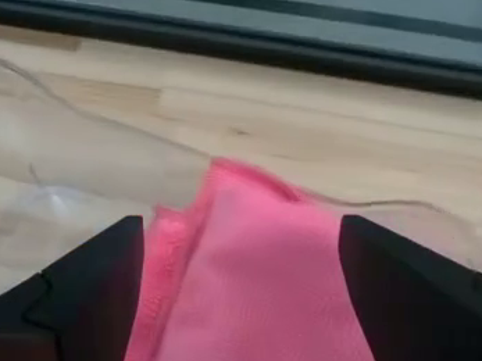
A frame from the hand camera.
How big is the gap between the gripper tips and the soft pink microfiber towel at (247,335)?
Answer: approximately 0.056 m
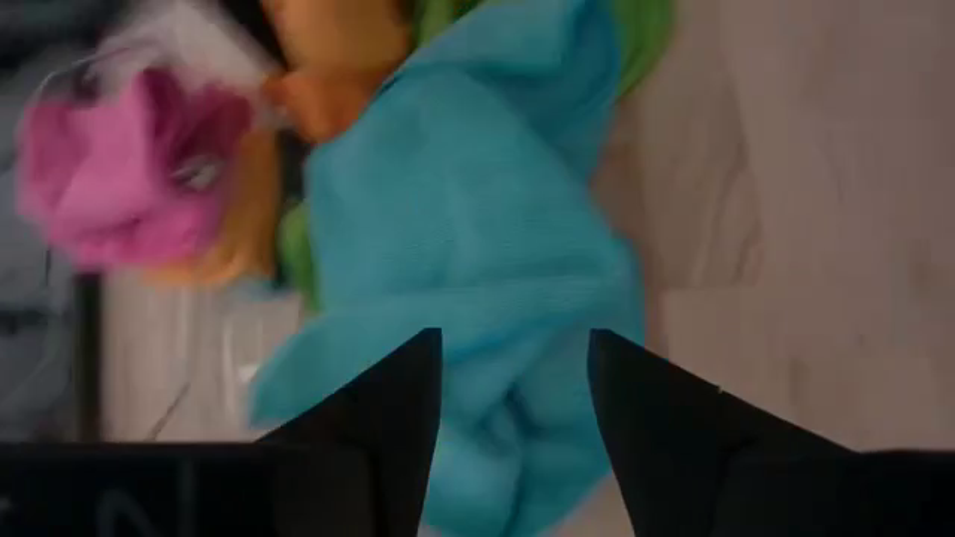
How big is the gap between the gripper tips and the pink towel at (124,157)?
Answer: approximately 0.261 m
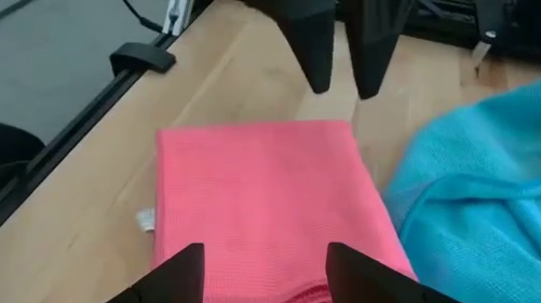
How big is the gap between the gripper tips and the soft pink microfiber towel at (268,194)?
Answer: approximately 0.118 m
